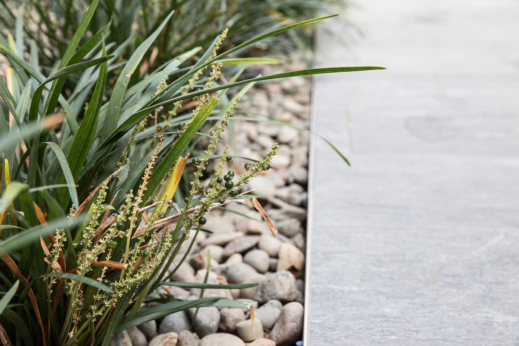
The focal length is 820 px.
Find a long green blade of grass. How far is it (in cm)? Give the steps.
Position in the image: (231, 85)
Endpoints: (110, 137), (384, 68)
Apparent span = sqrt((384 - 110)^2 + (137 - 68)^2) = 283 px
Physical span: about 22.9 cm
Distance from the camera = focal length * physical span / apparent span = 820 * 22.9 / 283 = 66.4 cm
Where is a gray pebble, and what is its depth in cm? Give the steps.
Position in the image: (277, 287)
Endpoints: (254, 296), (294, 282)
Apparent span = sqrt((294 - 254)^2 + (296 - 282)^2) = 42 px
Physical span: about 4.6 cm
Distance from the camera = focal length * physical span / apparent span = 820 * 4.6 / 42 = 89.8 cm
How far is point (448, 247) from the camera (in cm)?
94.6
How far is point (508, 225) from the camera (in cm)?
99.9
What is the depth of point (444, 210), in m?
1.030
